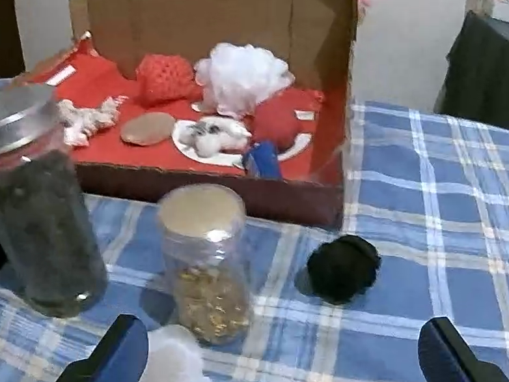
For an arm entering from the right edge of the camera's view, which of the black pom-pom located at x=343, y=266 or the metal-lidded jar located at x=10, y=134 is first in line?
the black pom-pom
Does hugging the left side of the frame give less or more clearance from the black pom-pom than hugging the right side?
more
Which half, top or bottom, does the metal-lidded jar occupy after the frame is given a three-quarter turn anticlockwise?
top
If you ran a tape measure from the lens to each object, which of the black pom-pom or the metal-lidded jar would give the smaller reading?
the metal-lidded jar
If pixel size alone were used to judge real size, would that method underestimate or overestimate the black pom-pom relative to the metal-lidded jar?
underestimate
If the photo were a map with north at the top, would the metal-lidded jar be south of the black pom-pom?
no
